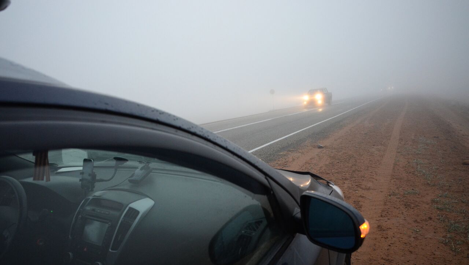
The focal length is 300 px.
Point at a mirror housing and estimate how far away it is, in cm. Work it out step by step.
Location: (332, 222)
Edges: (300, 201), (362, 242)
Apparent size = √((362 − 300)² + (242 − 201)²) = 74 px
True size ≈ 20.4 cm
Depth = focal length × true size / apparent size = 300 × 20.4 / 74 = 82.7 cm
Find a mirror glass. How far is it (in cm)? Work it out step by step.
Location: (330, 225)
Edges: (309, 205), (353, 246)
Apparent size = √((353 − 309)² + (246 − 205)²) = 60 px
True size ≈ 16.5 cm
Depth = focal length × true size / apparent size = 300 × 16.5 / 60 = 82.5 cm
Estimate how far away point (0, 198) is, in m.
0.778
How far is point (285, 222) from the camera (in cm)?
88.3
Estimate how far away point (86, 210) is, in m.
0.885
